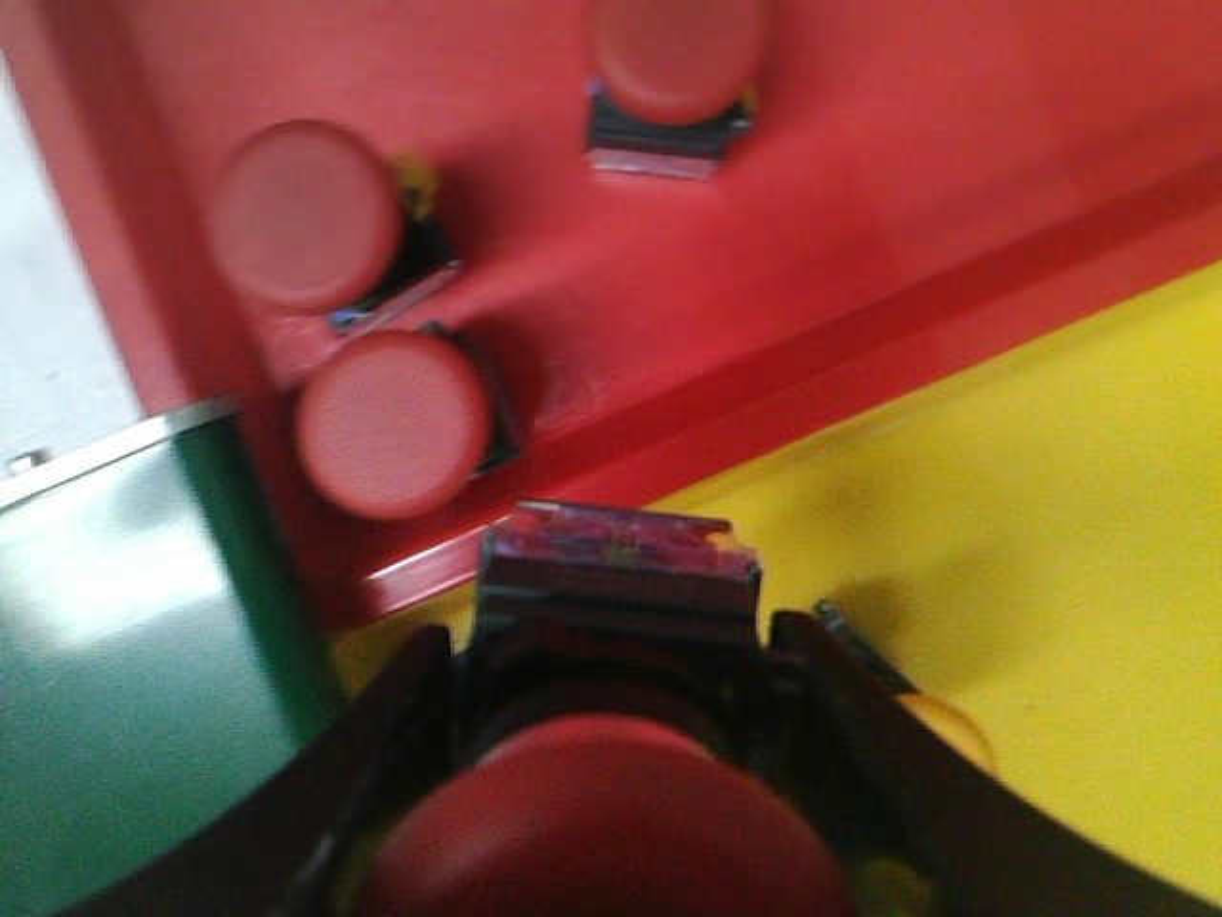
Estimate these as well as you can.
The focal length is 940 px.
Determine whether the red-capped push button at [396, 415] is wider than 100 millimetres.
(A) No
(B) Yes
A
Is the breadth of the red button at [308, 211] smaller than 20 millimetres?
(A) Yes
(B) No
B
Nearer to camera: the red tray, or the red button at [308, 211]?
(A) the red tray
(B) the red button
B
Need depth of the red-capped push button at [396, 415] from the camera.
(A) 46 millimetres
(B) 190 millimetres
(C) 93 millimetres
B
